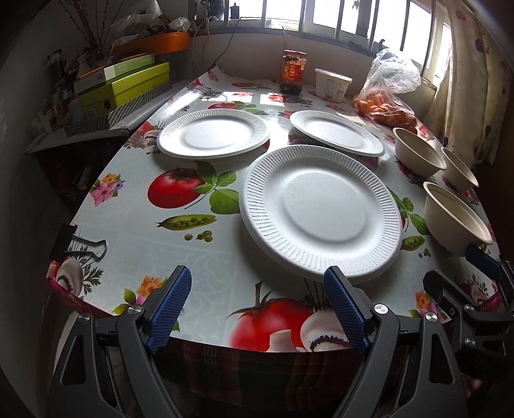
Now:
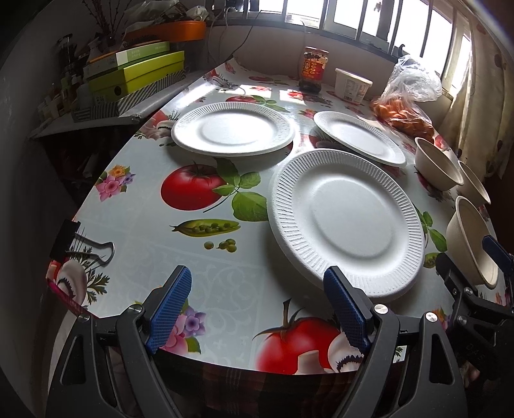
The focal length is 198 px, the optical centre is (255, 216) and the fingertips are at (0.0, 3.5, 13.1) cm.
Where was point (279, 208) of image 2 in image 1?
[250, 200]
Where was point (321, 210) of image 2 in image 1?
[293, 201]
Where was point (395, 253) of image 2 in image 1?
[369, 237]
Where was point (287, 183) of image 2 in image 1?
[259, 178]
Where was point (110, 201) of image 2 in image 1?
[104, 205]
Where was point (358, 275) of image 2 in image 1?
[329, 258]
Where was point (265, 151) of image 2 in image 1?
[241, 152]
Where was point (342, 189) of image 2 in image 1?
[314, 181]
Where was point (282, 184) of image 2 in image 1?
[254, 179]
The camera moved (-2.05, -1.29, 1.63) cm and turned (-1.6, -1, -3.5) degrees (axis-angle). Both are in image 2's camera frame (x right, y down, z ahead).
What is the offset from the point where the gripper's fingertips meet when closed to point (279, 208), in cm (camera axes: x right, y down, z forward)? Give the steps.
Same point in image 1: (250, 200)
Lens distortion: small
Corrected for the turn = (250, 200) rotated by (1.6, 1, 3.5) degrees = (255, 194)
Shift in x = 255 - 279 = -24 px
Pixels from centre = 255 - 255 = 0 px
Depth = (focal length * move right - pixels from centre * move ahead) / shift = (198 * (-2.05) - 0 * 1.63) / (-24) = (-405.9 - 0) / (-24) = -405.9 / (-24) = 16.9 cm
Right of the camera = (x - centre x) * depth / focal length = (279 - 255) * 16.9 / 198 = 2.0 cm
Down from the camera = (y - centre y) * depth / focal length = (208 - 216) * 16.9 / 198 = -0.7 cm
From the fingertips = (right, down, depth) - fingertips = (2.0, -0.7, 16.9) - (0.0, 3.5, 13.1) = (2.0, -4.2, 3.8) cm
Would closing now pinch that exact spot? no
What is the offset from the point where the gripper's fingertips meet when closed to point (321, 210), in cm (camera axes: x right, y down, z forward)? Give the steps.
Same point in image 1: (293, 201)
Lens distortion: too large to triangulate
Depth by eye: about 17.8 cm
Right of the camera: about 6.2 cm
Down from the camera: about -0.5 cm
From the fingertips = (right, down, depth) - fingertips = (6.2, -0.5, 17.8) - (0.0, 3.5, 13.1) = (6.2, -4.0, 4.7) cm
Would closing now pinch that exact spot? no
